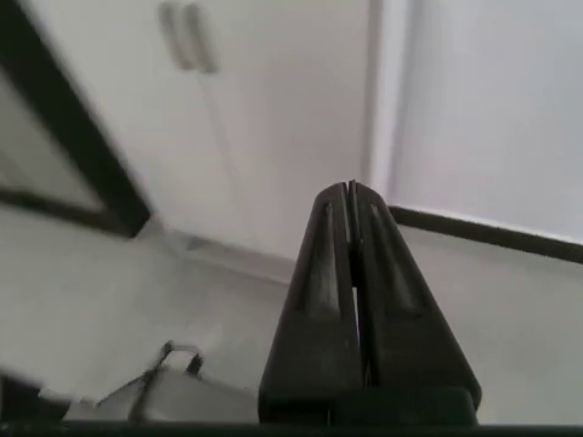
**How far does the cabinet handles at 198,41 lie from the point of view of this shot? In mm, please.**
Roughly 606 mm.

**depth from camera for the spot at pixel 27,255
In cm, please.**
Roughly 137.3 cm.

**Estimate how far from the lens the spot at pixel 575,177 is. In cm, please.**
Roughly 89.0 cm.

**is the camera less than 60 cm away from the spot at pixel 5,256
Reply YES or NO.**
NO.

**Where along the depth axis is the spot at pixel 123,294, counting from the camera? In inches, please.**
Roughly 48.4 in.

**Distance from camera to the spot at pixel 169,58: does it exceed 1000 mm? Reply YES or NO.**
NO.

